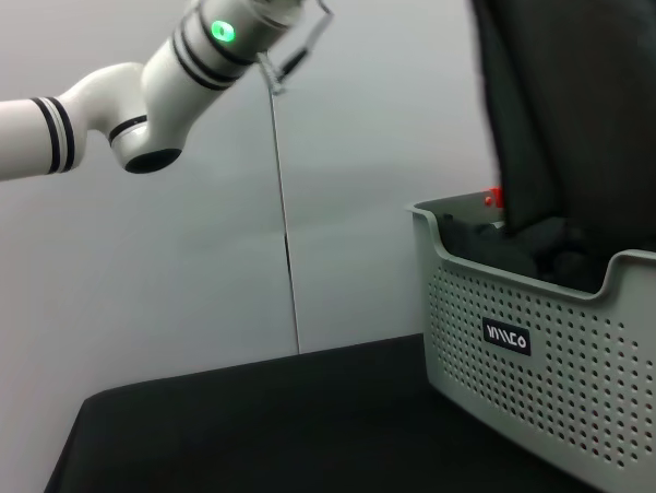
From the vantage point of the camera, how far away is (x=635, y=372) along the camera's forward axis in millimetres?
438

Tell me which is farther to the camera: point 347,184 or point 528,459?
point 347,184

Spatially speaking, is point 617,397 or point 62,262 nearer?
point 617,397

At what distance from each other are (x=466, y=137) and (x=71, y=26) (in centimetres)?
46.3

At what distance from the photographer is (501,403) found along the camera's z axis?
0.560 m

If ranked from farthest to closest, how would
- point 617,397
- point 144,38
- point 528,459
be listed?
1. point 144,38
2. point 528,459
3. point 617,397

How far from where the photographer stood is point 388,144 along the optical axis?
79.5 centimetres

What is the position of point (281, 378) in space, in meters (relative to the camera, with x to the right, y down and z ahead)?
(-0.052, 0.148, 0.740)

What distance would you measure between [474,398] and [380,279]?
0.837 ft

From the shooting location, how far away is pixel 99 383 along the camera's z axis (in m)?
0.768

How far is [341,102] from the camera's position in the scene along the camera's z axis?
2.534 ft

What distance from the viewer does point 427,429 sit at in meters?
0.603

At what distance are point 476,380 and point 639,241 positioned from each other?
0.686ft

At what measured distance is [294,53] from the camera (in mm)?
748

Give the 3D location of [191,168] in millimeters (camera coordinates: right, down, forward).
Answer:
(-154, -88, 748)

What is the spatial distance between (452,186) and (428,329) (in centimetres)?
23.6

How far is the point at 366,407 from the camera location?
0.656 m
